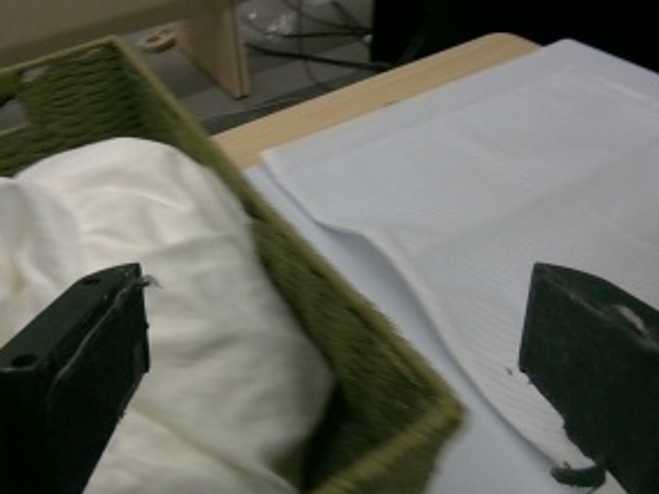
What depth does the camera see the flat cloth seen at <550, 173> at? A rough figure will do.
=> The flat cloth seen at <550, 173> sits about 18 inches away.
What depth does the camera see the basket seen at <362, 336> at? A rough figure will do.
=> The basket seen at <362, 336> sits about 9 inches away.
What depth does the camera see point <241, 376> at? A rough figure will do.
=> Point <241, 376> sits about 9 inches away.
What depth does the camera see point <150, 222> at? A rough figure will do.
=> Point <150, 222> sits about 11 inches away.
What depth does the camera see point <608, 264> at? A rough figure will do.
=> Point <608, 264> sits about 15 inches away.
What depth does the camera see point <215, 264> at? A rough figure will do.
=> Point <215, 264> sits about 11 inches away.
